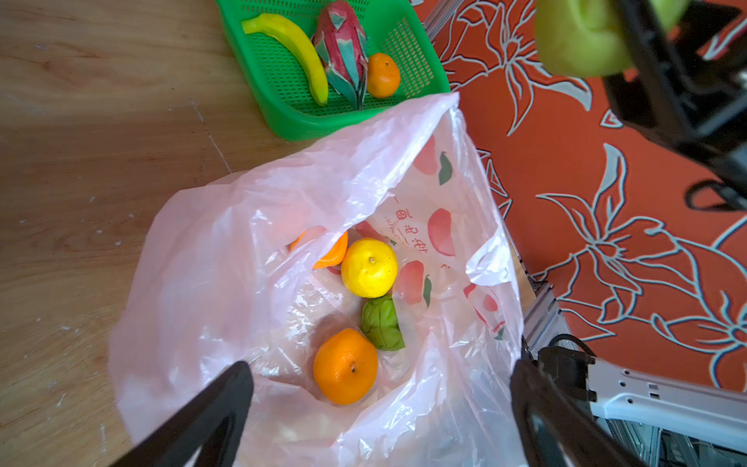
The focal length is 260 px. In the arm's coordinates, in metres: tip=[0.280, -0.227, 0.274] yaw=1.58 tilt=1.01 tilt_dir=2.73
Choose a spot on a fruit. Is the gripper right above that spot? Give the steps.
Fruit: pixel (346, 360)
Going straight down, the gripper lands at: (251, 359)
Gap right in the picture ~ 0.093 m
Gap up in the picture ~ -0.002 m
Picture right, in the arm's axes = (cos(yaw), sin(yaw)) = (cos(1.58), sin(1.58)) = (-0.009, 1.000)
Picture up, in the arm's axes = (-sin(yaw), cos(yaw)) = (-1.000, -0.009)
Move = gap right * picture right + gap up * picture up = 0.093 * (-0.009, 1.000) + (-0.002) * (-1.000, -0.009) = (0.001, 0.093) m
New position = tip + move = (0.280, -0.227) + (0.001, 0.093) = (0.281, -0.134) m
Distance to move = sqrt(0.001**2 + 0.093**2) = 0.093 m
Lined up (within 0.02 m)? 0.093 >= 0.02, so no
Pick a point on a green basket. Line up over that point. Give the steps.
Green basket: pixel (297, 119)
Going straight down, the gripper lands at: (251, 359)
Gap right in the picture ~ -0.010 m (measured parallel to the ground, though from here the point appears right of the landing spot)
Gap up in the picture ~ 0.238 m
Picture right, in the arm's axes = (cos(yaw), sin(yaw)) = (cos(1.58), sin(1.58)) = (-0.009, 1.000)
Picture up, in the arm's axes = (-sin(yaw), cos(yaw)) = (-1.000, -0.009)
Move = gap right * picture right + gap up * picture up = -0.010 * (-0.009, 1.000) + 0.238 * (-1.000, -0.009) = (-0.238, -0.012) m
New position = tip + move = (0.280, -0.227) + (-0.238, -0.012) = (0.042, -0.239) m
Distance to move = sqrt((-0.238)**2 + (-0.012)**2) = 0.238 m
Lined up to begin with (within 0.02 m)? 0.238 >= 0.02, so no
